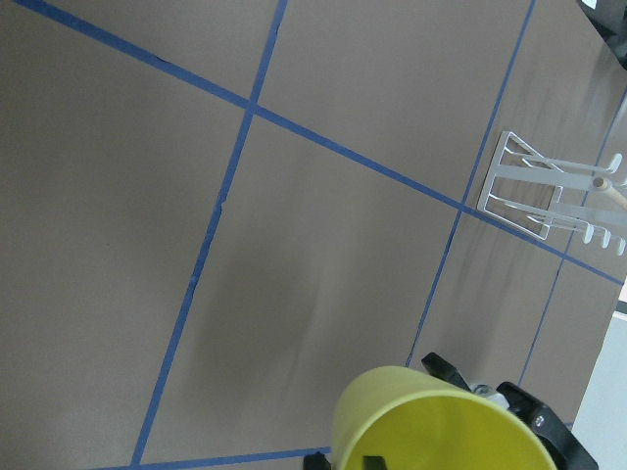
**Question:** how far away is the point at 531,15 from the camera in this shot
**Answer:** 27.7 inches.

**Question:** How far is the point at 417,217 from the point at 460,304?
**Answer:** 8.1 inches.

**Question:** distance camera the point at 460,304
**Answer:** 30.2 inches.

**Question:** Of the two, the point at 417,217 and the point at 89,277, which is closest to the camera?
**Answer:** The point at 89,277.

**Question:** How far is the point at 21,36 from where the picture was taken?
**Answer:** 13.3 inches.

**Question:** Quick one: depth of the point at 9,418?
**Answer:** 15.5 inches.

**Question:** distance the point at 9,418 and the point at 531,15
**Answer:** 33.2 inches.

